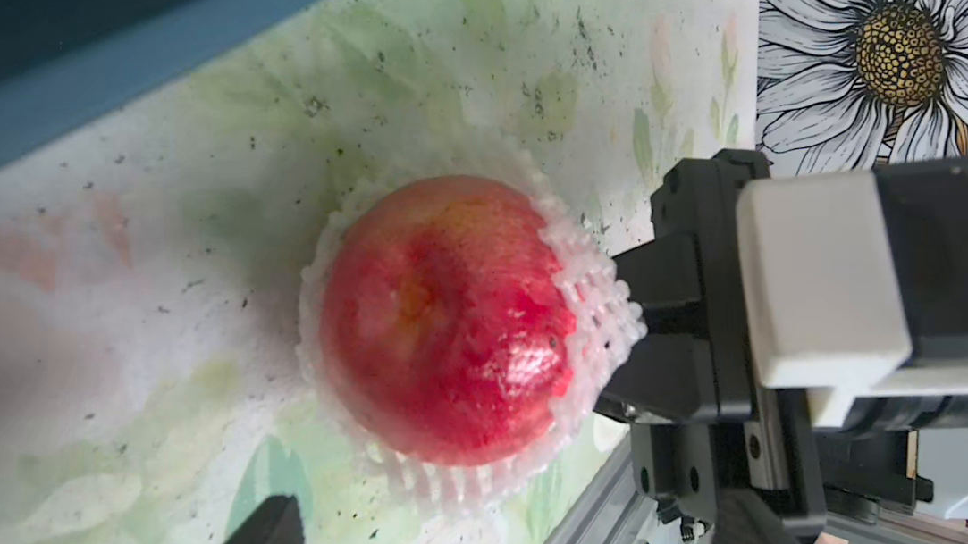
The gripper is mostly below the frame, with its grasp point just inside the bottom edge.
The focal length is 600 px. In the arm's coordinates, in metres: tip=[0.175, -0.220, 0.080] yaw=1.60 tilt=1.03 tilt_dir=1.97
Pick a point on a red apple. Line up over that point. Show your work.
Red apple: pixel (448, 323)
Spot straight below the gripper: (234, 399)
Error right in the image ~ 0.018 m
Error up in the image ~ 0.020 m
Image right, in the arm's axes = (cos(yaw), sin(yaw)) = (cos(1.60), sin(1.60)) = (-0.029, 1.000)
Image up, in the arm's axes = (-sin(yaw), cos(yaw)) = (-1.000, -0.029)
Move = error right * image right + error up * image up = 0.018 * (-0.029, 1.000) + 0.020 * (-1.000, -0.029) = (-0.021, 0.017) m
Target = tip + move = (0.175, -0.220) + (-0.021, 0.017) = (0.154, -0.203) m
Distance to move = sqrt((-0.021)**2 + 0.017**2) = 0.027 m
Lined up to begin with (within 0.02 m)? 0.027 >= 0.02, so no
